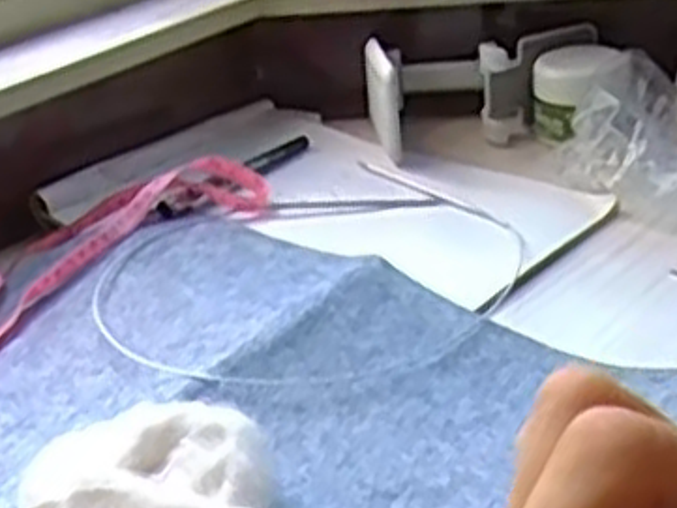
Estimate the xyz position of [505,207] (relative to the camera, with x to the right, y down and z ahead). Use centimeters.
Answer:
(10.1, -2.8, 70.9)

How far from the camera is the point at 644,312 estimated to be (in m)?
0.605

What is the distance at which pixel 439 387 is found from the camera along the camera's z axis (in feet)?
1.784

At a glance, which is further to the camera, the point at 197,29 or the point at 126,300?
the point at 197,29

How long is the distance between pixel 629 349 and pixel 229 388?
0.662 feet

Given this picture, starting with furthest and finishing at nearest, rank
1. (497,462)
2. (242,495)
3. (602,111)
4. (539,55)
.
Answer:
(539,55)
(602,111)
(497,462)
(242,495)

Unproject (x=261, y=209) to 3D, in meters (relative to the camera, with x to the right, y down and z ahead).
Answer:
(-0.048, -0.028, 0.733)

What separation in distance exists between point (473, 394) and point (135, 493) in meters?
0.174

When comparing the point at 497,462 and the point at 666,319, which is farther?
the point at 666,319

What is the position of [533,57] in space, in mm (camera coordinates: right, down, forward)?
(134, -135, 807)

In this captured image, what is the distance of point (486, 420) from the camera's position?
1.705 feet

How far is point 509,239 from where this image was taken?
676mm

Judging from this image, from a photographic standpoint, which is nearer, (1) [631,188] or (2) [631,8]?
(1) [631,188]

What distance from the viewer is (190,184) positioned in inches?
28.96

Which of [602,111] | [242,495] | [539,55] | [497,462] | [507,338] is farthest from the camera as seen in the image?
[539,55]

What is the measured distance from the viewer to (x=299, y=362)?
0.557 metres

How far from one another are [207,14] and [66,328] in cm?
28.9

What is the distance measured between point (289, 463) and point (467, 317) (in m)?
0.136

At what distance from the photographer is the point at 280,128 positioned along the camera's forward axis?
0.848 meters

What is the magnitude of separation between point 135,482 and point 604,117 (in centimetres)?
39.8

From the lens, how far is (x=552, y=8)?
2.732 feet

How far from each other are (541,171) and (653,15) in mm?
162

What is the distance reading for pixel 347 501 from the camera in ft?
1.565
